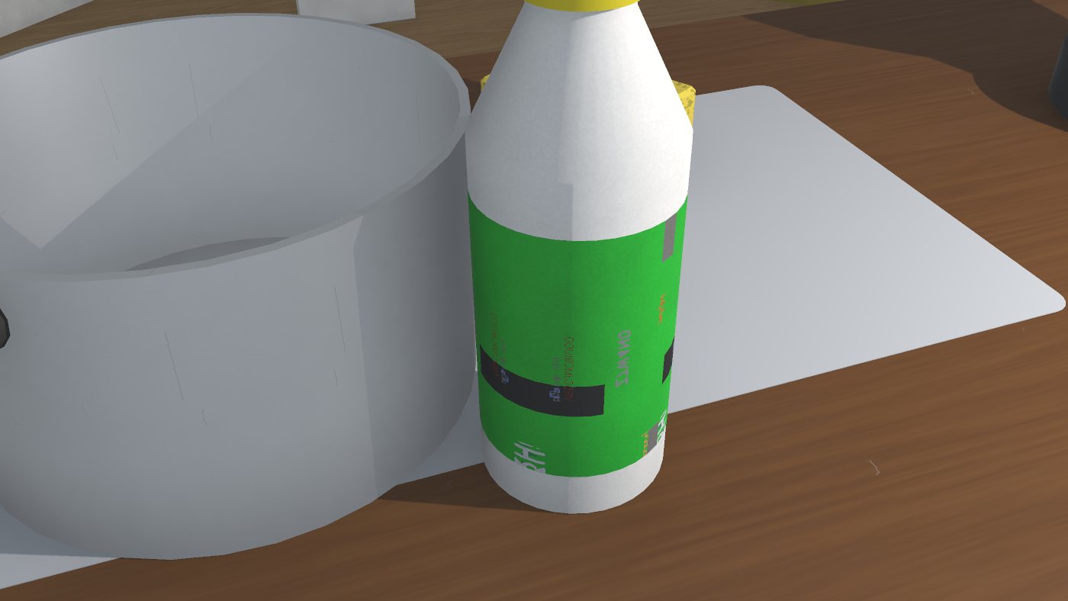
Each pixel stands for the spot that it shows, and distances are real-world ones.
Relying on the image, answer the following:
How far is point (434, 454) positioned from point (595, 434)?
62mm

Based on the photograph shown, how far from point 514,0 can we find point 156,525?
9.895ft

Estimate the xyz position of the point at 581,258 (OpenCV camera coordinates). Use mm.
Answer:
(11, -10, 234)

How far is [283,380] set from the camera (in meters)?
0.25

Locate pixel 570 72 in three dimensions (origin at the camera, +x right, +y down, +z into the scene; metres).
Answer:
(0.008, -0.050, 0.218)

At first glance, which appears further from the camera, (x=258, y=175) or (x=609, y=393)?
(x=258, y=175)

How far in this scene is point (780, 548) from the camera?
275 millimetres

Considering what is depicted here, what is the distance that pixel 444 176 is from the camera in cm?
26.3

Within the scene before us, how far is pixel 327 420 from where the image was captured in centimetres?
26.2

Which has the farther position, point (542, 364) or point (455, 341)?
point (455, 341)

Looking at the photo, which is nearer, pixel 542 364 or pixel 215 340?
pixel 215 340

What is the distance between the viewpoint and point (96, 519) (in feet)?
0.87

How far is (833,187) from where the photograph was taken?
1.443 ft

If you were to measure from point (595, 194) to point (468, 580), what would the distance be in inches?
4.45

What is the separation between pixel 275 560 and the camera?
273mm

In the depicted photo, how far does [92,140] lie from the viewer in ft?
1.16

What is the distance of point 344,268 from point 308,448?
55 millimetres

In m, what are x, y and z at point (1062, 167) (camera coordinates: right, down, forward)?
(0.243, -0.061, 0.454)

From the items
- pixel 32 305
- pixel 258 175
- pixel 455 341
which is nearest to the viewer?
pixel 32 305

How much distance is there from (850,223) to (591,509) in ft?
0.65

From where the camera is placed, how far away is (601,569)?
0.27 meters

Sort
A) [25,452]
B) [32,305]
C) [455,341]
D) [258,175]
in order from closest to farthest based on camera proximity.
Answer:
1. [32,305]
2. [25,452]
3. [455,341]
4. [258,175]

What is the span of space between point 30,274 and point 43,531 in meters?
0.10
